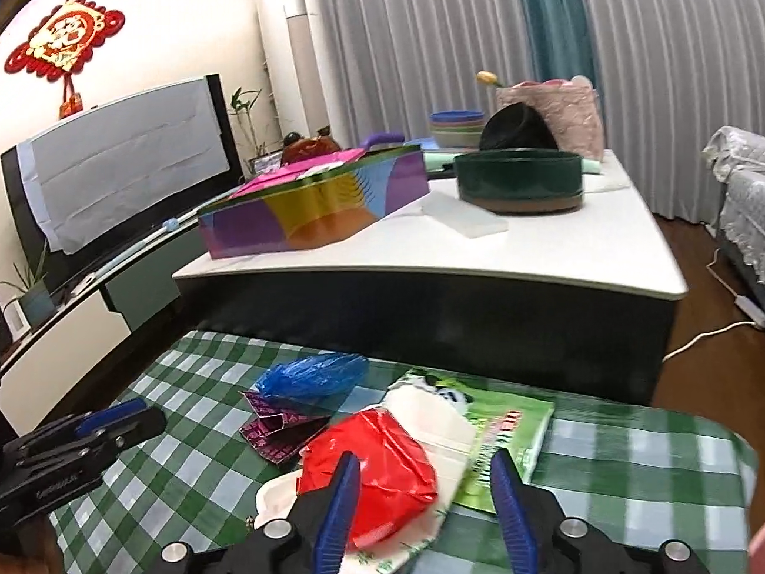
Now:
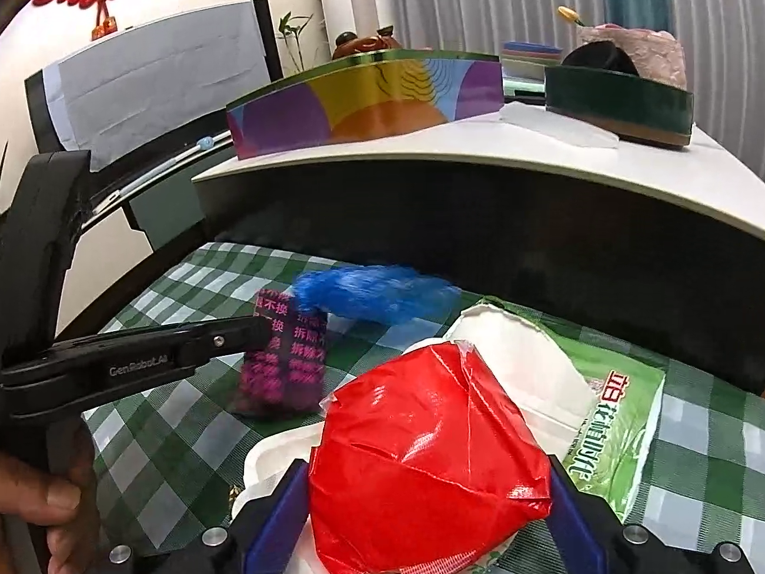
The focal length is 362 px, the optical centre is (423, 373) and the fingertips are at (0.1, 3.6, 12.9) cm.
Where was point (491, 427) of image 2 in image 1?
[398, 455]
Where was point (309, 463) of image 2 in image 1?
[298, 489]
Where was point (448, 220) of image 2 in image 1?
[379, 311]
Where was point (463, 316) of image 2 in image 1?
[390, 388]
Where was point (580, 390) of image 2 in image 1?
[465, 427]
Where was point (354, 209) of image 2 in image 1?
[310, 305]
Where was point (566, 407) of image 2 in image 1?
[455, 439]
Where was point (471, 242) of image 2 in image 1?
[399, 325]
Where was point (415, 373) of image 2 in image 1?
[353, 429]
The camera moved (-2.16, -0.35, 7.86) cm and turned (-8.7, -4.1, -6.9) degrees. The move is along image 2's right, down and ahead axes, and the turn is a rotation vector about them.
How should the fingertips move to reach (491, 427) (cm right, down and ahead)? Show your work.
In image 1: (398, 455)
Lens distortion: small
Without the rotation = (398, 455) rotated by (8.7, 4.1, 6.9) degrees = (418, 397)
Parallax in x = 418 - 491 = -73 px
Pixels from centre = 418 - 423 = -5 px
Depth = (focal length · move right - pixels from centre · move ahead) / parallax = (362 · (-2.16) - (-5) · 7.86) / (-73) = (-781.92 - (-39.3)) / (-73) = -742.62 / (-73) = 10.2 cm
Right of the camera = (x - centre x) · depth / focal length = (491 - 423) · 10.2 / 362 = 1.9 cm
Down from the camera = (y - centre y) · depth / focal length = (427 - 373) · 10.2 / 362 = 1.5 cm
Offset = (right, down, depth) - fingertips = (1.9, 1.5, 10.2) - (0.1, 3.6, 12.9) = (1.8, -2.1, -2.7) cm
Between the fingers? no
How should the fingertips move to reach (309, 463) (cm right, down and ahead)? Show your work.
In image 1: (298, 489)
Lens distortion: too large to triangulate
Estimated depth ≈ 11.3 cm
Right of the camera ≈ -3.8 cm
Down from the camera ≈ 3.0 cm
Offset = (right, down, depth) - fingertips = (-3.8, 3.0, 11.3) - (0.1, 3.6, 12.9) = (-3.9, -0.6, -1.6) cm
Between the fingers? maybe
